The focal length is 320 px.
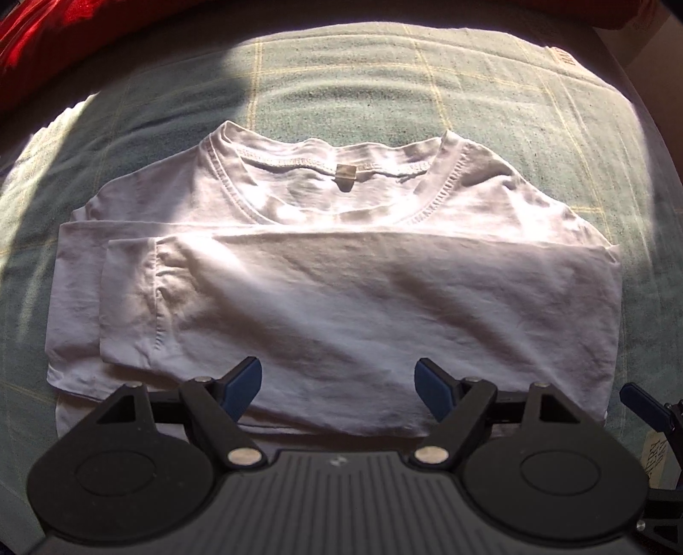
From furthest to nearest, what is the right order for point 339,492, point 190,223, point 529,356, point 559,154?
1. point 559,154
2. point 190,223
3. point 529,356
4. point 339,492

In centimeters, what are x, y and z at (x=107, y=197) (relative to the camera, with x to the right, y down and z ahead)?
(-19.9, -7.8, 21.4)

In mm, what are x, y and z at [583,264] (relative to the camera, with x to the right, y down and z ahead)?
(192, -19, 194)

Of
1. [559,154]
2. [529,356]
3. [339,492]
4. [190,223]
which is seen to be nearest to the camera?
[339,492]

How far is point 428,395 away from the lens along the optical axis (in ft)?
0.42

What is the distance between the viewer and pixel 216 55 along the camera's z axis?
24.8 cm

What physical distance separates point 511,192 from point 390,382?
0.550 feet

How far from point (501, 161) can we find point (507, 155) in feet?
0.10

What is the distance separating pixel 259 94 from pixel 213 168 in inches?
3.46

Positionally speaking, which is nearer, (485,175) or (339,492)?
(339,492)

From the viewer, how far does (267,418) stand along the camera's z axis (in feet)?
0.59

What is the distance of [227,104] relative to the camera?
23.3 centimetres

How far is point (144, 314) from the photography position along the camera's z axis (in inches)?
7.59

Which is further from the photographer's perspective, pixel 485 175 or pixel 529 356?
pixel 485 175

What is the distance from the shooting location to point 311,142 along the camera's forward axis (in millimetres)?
208

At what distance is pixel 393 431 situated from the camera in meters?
0.17

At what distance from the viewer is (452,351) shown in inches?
7.25

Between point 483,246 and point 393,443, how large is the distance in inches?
5.51

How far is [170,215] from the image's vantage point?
0.21m

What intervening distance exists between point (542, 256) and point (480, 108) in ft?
0.48

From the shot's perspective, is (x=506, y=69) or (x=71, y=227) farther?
(x=506, y=69)

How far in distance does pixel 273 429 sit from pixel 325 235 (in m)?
0.12

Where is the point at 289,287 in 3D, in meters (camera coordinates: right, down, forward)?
(-0.030, -0.001, 0.193)
